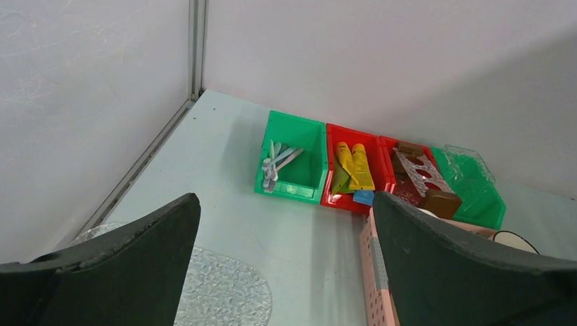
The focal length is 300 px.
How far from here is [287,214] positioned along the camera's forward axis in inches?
21.77

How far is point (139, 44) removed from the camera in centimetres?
49.7

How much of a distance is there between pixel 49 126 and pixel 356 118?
623 millimetres

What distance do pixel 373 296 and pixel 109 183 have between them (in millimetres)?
468

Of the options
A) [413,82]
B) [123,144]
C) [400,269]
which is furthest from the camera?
[413,82]

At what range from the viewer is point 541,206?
2.492 feet

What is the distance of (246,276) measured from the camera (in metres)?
0.452

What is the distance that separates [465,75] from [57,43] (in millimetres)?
728

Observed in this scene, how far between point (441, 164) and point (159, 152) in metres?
0.574

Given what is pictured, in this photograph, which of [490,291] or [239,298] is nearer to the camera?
[490,291]

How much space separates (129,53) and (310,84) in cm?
39.9

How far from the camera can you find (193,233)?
0.465 ft

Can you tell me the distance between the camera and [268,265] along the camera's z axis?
47.3cm

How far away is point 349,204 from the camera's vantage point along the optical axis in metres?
0.555

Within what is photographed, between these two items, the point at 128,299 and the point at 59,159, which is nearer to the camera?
the point at 128,299

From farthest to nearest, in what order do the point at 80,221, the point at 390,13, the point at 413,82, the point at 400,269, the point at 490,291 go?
1. the point at 413,82
2. the point at 390,13
3. the point at 80,221
4. the point at 400,269
5. the point at 490,291

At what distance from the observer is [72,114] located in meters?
0.393

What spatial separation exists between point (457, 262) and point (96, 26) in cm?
47.6

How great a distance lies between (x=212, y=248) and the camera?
472 mm

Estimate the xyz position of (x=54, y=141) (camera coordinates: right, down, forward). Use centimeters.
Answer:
(-29.1, -2.7, 37.3)

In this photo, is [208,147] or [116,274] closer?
[116,274]

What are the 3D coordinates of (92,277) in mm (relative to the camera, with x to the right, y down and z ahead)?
(-45, 26, 69)

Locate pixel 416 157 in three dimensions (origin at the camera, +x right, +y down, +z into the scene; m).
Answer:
(0.268, -0.013, 0.636)
